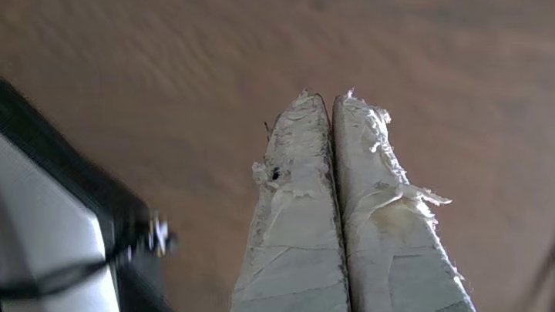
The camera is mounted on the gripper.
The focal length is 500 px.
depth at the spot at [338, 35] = 60.9cm.
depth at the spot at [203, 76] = 61.1cm.
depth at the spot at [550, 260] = 73.1cm.
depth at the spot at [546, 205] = 70.4cm.
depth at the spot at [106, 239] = 41.8cm.
